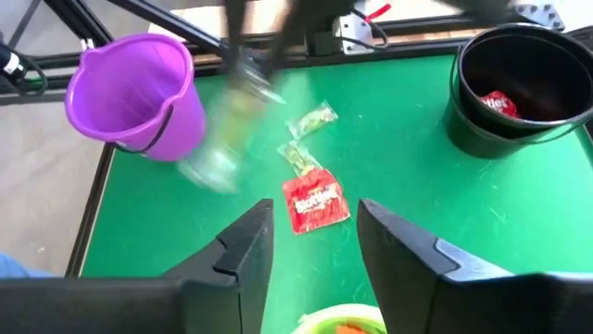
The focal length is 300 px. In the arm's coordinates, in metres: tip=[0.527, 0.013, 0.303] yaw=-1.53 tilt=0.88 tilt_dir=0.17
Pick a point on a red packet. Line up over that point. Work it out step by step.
Red packet: pixel (316, 200)
Where the gripper would land: (340, 299)
Gap right in the image ≈ -0.024 m
Gap up in the image ≈ 0.122 m
Image right, in the arm's axes = (cos(yaw), sin(yaw)) = (cos(-1.53), sin(-1.53)) = (0.041, -0.999)
Image up, in the arm's axes = (-sin(yaw), cos(yaw)) = (0.999, 0.041)
Move = gap right * image right + gap up * image up = -0.024 * (0.041, -0.999) + 0.122 * (0.999, 0.041) = (0.121, 0.029) m
Target = tip + move = (0.527, 0.013) + (0.121, 0.029) = (0.648, 0.042) m
Distance to move = sqrt(0.121^2 + 0.029^2) = 0.124 m
Already lined up (within 0.02 m)? 0.124 >= 0.02, so no
